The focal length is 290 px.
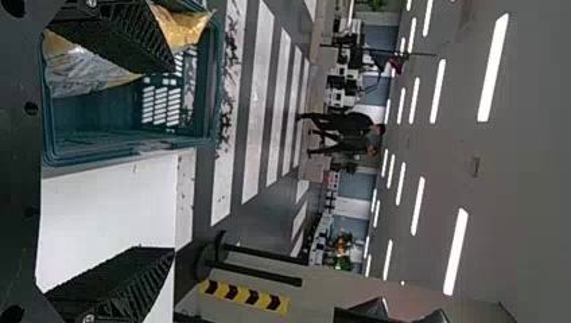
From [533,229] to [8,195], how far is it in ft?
10.550

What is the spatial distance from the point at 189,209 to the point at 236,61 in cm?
139.0

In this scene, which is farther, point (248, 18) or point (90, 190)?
point (248, 18)

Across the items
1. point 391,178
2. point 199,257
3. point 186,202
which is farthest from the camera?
point 391,178

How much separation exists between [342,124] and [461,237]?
3.459 m

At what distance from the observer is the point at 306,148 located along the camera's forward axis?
23.152ft

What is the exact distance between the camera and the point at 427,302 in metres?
2.658

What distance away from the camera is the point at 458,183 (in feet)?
13.648

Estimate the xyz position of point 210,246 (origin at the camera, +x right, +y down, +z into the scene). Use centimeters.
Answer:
(-66.8, 77.6, 260.0)

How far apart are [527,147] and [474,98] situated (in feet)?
5.201

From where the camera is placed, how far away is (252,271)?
95.66 inches

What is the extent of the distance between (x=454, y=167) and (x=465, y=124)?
66.3 centimetres

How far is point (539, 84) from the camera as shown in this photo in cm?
261.3

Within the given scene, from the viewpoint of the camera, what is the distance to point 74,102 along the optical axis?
16.29 inches

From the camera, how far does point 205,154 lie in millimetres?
2354

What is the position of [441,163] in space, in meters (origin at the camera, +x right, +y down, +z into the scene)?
(2.701, 0.059, 5.055)

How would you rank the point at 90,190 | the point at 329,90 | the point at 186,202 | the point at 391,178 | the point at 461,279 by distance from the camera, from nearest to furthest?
the point at 90,190 → the point at 186,202 → the point at 461,279 → the point at 329,90 → the point at 391,178

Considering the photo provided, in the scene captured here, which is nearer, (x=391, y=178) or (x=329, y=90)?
(x=329, y=90)

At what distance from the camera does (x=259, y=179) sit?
389.3 cm

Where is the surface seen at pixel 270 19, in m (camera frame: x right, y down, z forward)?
(-0.183, -1.646, 3.398)

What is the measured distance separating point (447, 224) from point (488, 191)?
1240 millimetres

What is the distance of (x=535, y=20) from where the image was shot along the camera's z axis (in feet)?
9.227

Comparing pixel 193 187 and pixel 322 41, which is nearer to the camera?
pixel 193 187
